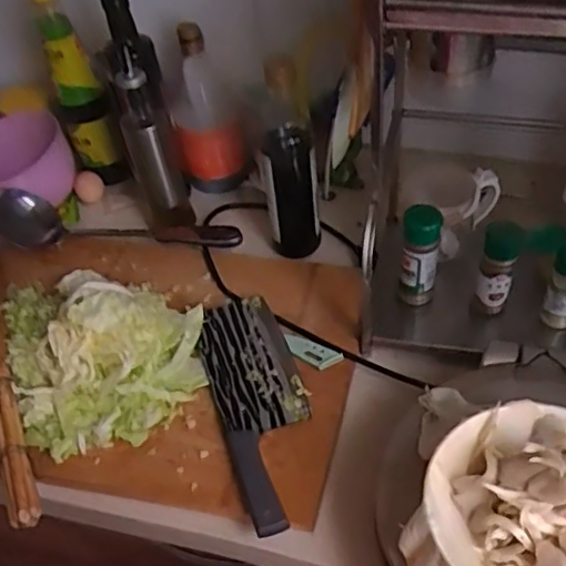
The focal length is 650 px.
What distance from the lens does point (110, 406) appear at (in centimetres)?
69.7

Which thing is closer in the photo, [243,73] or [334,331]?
[334,331]

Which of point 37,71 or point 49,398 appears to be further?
point 37,71

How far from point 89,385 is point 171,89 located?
1.482ft

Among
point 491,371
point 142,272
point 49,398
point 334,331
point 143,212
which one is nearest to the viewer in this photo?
point 491,371

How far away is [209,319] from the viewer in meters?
0.779

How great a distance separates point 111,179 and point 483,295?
0.613 meters

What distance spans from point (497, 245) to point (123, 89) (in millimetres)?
479

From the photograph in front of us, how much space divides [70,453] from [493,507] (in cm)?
42.9

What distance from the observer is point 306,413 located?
67.4cm

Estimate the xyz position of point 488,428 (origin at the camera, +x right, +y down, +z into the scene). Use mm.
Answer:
(169, 120, 513)

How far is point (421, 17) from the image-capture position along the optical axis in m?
0.529

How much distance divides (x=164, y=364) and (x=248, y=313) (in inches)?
4.51

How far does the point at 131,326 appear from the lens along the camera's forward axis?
0.696m

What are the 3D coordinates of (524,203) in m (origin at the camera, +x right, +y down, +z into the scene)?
(0.340, -0.107, 0.925)

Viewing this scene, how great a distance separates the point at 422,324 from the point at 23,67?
757mm

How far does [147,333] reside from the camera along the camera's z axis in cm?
71.0

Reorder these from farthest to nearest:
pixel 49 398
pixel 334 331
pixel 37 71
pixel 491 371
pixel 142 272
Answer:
pixel 37 71
pixel 142 272
pixel 334 331
pixel 49 398
pixel 491 371

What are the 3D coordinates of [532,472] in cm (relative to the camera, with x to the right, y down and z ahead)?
(19.1, 14.5, 47.3)

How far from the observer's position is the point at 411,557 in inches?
18.61

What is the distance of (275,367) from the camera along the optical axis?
2.357 feet

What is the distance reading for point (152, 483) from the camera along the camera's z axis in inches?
25.43

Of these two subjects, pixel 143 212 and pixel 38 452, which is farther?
pixel 143 212
